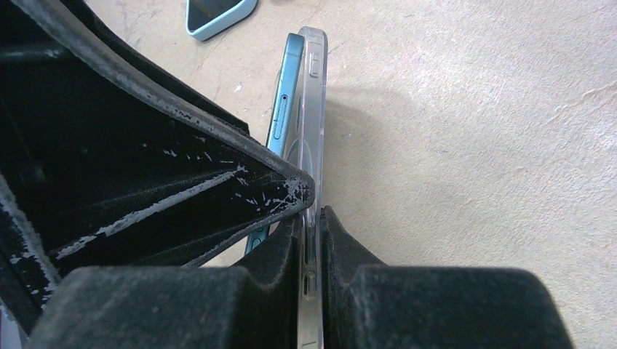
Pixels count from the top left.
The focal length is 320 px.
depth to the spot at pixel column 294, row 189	11 centimeters
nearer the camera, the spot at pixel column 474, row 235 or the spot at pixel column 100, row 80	The spot at pixel column 100, row 80
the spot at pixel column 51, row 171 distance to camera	7 centimeters
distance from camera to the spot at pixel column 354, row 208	17 centimeters
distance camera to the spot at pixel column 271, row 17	24 centimeters
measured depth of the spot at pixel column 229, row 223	10 centimeters
